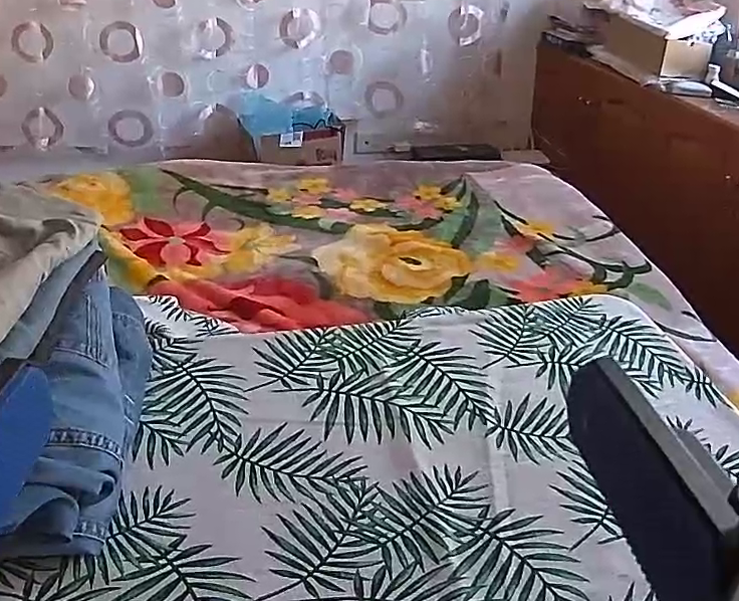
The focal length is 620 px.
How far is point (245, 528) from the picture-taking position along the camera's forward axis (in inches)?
14.68

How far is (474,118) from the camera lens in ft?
7.431

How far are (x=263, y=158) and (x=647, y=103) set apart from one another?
4.037ft

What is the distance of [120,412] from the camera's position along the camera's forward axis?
0.362m

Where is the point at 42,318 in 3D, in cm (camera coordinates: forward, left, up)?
(34.1, 19.7, -1.7)

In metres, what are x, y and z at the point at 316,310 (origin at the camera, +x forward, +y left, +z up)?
(1.051, 0.089, -0.017)

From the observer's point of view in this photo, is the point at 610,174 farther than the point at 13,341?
Yes

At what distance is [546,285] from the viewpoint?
1.141 meters

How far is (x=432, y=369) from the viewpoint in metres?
0.523

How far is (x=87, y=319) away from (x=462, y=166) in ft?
4.551

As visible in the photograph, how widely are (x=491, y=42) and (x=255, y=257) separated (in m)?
1.457

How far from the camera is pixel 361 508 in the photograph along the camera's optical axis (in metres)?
0.394

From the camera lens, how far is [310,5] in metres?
1.935

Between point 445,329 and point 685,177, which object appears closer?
point 445,329

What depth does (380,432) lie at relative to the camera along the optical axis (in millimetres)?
458

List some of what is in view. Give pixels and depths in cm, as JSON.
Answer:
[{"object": "leaf-print sheet", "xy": [324, 525], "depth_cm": 38.1}, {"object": "flowered blanket", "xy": [344, 243], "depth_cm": 124.8}]

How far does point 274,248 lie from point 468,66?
133.0 cm

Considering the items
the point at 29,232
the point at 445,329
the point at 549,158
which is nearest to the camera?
the point at 29,232
